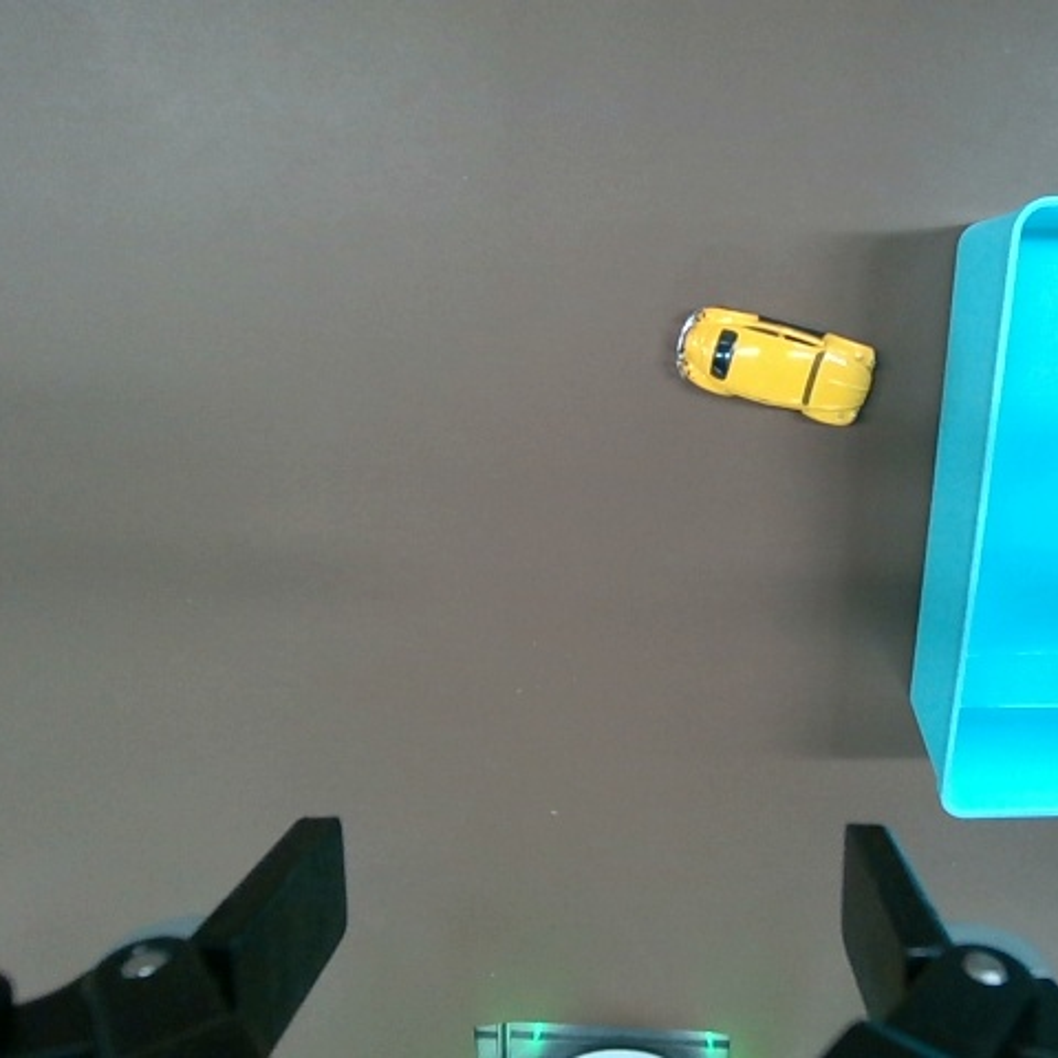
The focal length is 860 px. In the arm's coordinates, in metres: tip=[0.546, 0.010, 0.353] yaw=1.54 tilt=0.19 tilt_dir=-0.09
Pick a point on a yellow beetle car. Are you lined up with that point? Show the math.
Yellow beetle car: pixel (732, 353)
Where the gripper would land: (640, 451)
Error right in the image: about 0.050 m
Error up in the image: about 0.060 m
Image right, in the arm's axes = (cos(yaw), sin(yaw)) = (cos(1.54), sin(1.54)) = (0.031, 1.000)
Image up, in the arm's axes = (-sin(yaw), cos(yaw)) = (-1.000, 0.031)
Move = error right * image right + error up * image up = 0.050 * (0.031, 1.000) + 0.060 * (-1.000, 0.031) = (-0.058, 0.052) m
Goal = tip + move = (0.546, 0.010) + (-0.058, 0.052) = (0.488, 0.062) m
Distance to move = sqrt((-0.058)^2 + 0.052^2) = 0.078 m
Lined up (within 0.02 m)? 0.078 >= 0.02, so no
